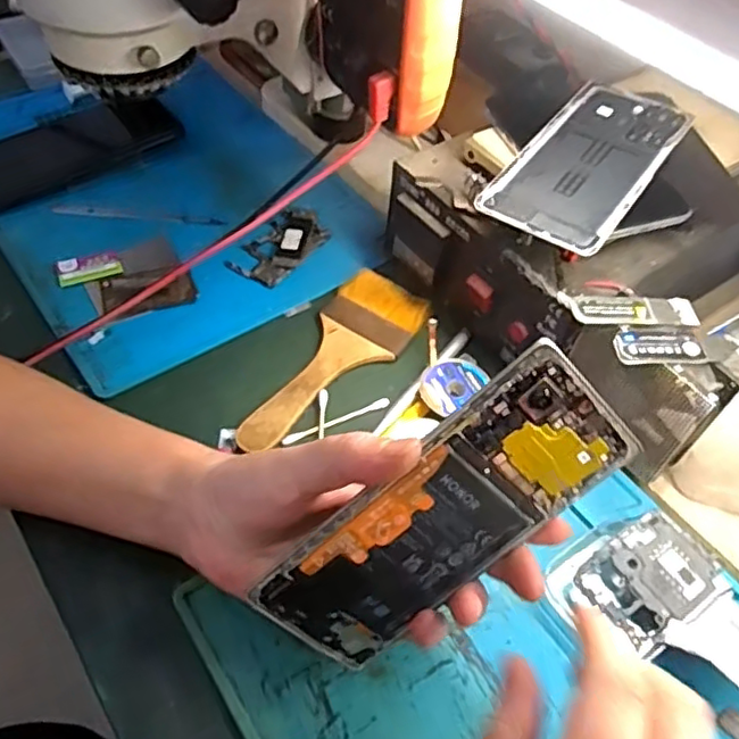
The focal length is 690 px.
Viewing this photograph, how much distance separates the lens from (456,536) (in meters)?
0.285

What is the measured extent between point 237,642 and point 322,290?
24.7 centimetres

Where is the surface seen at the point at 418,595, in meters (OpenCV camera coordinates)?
(0.021, 0.098, 0.297)

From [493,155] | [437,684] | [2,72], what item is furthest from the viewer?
[2,72]

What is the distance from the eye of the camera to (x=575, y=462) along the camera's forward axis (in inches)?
11.03

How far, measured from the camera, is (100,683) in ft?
1.035

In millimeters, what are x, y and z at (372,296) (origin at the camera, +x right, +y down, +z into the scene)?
(2, -51, 479)

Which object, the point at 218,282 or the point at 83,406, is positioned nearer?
the point at 83,406

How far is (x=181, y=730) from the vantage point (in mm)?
308

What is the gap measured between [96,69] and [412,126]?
194 millimetres

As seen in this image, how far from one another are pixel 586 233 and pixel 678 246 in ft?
0.249

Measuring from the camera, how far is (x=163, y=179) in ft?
1.813

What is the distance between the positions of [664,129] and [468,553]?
300 millimetres

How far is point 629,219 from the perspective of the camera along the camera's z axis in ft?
1.222

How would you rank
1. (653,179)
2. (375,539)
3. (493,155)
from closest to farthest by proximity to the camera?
(375,539) < (653,179) < (493,155)

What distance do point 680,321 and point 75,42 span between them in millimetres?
374

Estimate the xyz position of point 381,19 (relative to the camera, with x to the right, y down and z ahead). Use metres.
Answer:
(0.006, -0.172, 0.336)

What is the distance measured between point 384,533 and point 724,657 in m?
0.177

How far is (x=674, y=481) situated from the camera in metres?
0.406

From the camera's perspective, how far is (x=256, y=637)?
333 millimetres

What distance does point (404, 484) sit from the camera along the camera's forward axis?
267 mm

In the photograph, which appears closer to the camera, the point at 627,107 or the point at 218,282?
the point at 627,107

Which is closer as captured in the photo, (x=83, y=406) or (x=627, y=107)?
(x=83, y=406)
